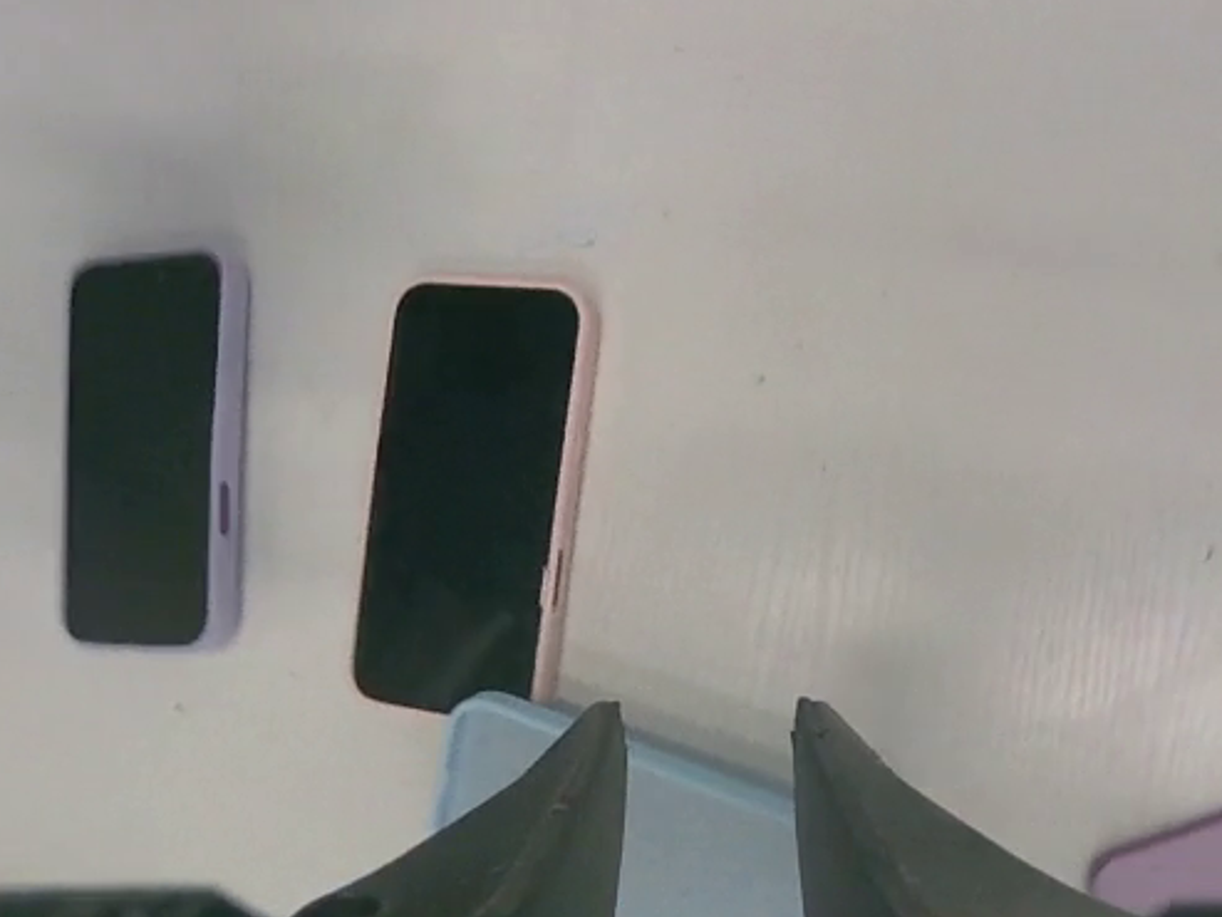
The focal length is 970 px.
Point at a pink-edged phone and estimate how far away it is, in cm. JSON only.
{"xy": [492, 355], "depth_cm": 32.5}
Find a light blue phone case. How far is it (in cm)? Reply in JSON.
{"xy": [710, 893], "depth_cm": 31.6}
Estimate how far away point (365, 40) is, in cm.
34.8
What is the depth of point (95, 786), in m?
0.38
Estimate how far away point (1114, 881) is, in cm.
28.1
